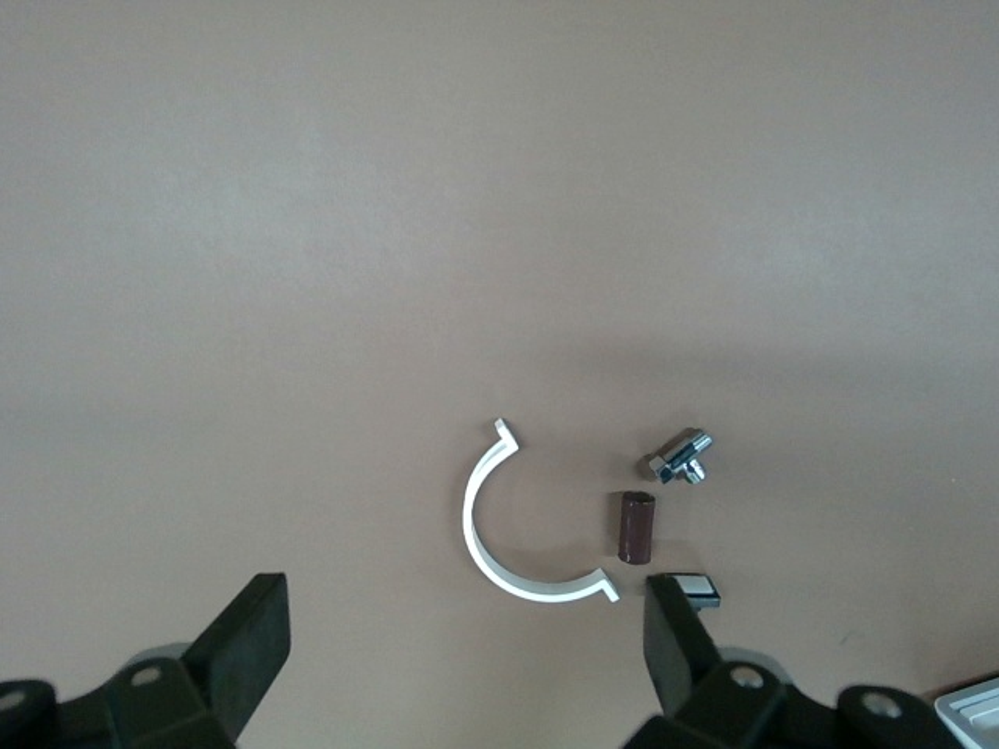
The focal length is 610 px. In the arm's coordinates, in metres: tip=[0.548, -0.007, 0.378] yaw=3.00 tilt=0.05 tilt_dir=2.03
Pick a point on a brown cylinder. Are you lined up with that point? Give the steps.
Brown cylinder: pixel (636, 503)
Going straight down, the gripper lands at: (481, 396)
Gap right in the picture ~ 0.135 m
Gap up in the picture ~ -0.097 m
Picture right, in the arm's axes = (cos(yaw), sin(yaw)) = (cos(3.00), sin(3.00)) = (-0.990, 0.141)
Picture up, in the arm's axes = (-sin(yaw), cos(yaw)) = (-0.141, -0.990)
Move = gap right * picture right + gap up * picture up = 0.135 * (-0.990, 0.141) + (-0.097) * (-0.141, -0.990) = (-0.120, 0.115) m
Target = tip + move = (0.548, -0.007) + (-0.120, 0.115) = (0.428, 0.108) m
Length of the move = sqrt((-0.120)**2 + 0.115**2) = 0.166 m
Lined up (within 0.02 m)? 0.166 >= 0.02, so no
